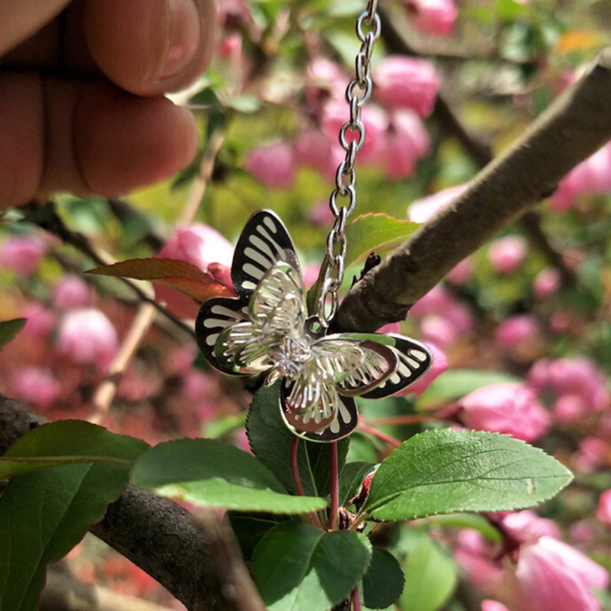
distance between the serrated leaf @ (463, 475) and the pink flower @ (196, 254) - 4.7 centimeters
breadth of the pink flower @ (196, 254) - 1.2 centimeters
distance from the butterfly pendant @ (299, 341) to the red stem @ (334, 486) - 1.6 centimeters
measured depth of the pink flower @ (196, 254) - 12.6 centimeters
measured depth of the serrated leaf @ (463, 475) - 9.9 centimeters
